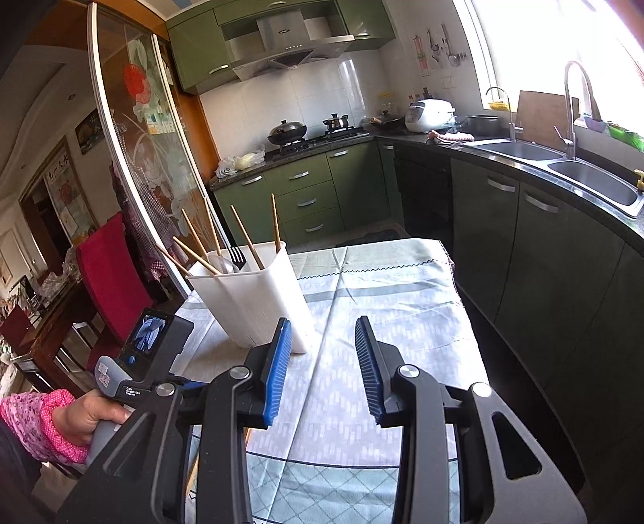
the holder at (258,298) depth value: 283mm.
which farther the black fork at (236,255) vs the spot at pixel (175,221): The spot at pixel (175,221).
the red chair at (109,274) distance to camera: 834mm.
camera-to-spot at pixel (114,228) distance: 898mm.
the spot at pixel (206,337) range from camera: 427mm.
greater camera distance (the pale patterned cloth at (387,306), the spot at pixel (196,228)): The spot at pixel (196,228).
